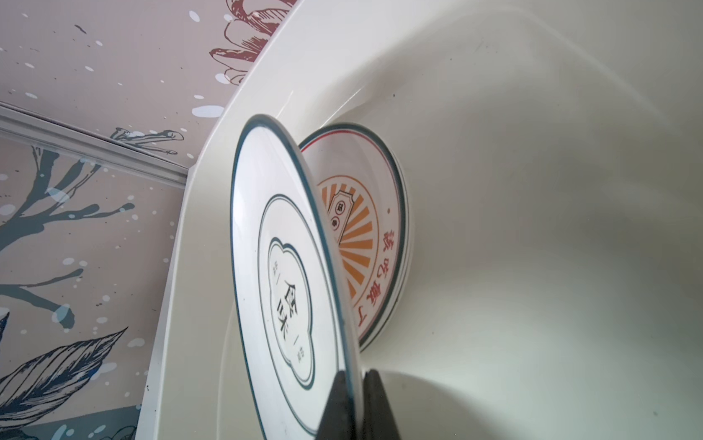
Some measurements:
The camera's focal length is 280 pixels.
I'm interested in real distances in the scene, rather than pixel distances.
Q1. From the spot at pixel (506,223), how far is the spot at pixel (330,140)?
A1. about 14.8 cm

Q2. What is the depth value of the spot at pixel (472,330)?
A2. about 15.4 cm

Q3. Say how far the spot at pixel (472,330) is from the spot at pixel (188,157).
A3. about 64.5 cm

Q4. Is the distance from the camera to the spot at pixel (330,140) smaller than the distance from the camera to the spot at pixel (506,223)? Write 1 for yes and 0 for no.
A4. 0

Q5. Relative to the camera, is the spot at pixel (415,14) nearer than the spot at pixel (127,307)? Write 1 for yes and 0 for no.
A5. 1

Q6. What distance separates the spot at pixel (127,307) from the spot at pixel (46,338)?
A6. about 11.5 cm

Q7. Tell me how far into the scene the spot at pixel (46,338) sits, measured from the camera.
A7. about 50.4 cm

